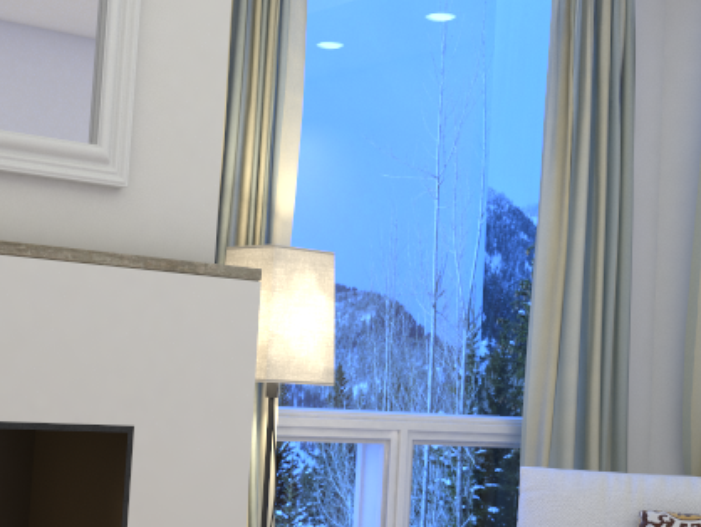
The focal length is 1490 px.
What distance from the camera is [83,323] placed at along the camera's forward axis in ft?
9.88

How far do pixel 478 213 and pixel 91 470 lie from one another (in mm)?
1653

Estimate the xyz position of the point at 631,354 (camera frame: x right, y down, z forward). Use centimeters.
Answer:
(88, 29, 468)

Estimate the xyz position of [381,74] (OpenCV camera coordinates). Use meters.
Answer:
(0.09, -0.54, 4.22)

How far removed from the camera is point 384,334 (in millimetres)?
4193

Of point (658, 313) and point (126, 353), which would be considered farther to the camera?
point (658, 313)

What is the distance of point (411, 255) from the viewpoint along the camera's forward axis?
14.0ft

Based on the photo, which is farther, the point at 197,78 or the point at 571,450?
the point at 571,450

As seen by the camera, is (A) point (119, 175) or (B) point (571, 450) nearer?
(A) point (119, 175)

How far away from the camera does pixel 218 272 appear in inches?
126

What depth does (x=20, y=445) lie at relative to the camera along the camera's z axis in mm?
3410

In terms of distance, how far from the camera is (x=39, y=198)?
3071mm

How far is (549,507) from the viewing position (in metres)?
3.85

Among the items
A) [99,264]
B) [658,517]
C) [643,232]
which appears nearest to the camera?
[99,264]

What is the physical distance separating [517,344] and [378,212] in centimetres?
65

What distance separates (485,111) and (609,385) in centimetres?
90

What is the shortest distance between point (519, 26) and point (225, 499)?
6.52 feet

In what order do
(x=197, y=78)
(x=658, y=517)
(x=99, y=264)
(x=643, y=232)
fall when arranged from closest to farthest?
(x=99, y=264), (x=197, y=78), (x=658, y=517), (x=643, y=232)

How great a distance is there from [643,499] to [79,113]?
5.76 ft

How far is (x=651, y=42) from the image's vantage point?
4.79 m

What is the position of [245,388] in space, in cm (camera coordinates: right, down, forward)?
(-23, 27, 324)

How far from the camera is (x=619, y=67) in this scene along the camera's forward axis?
15.1ft

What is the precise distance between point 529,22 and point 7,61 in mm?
2014
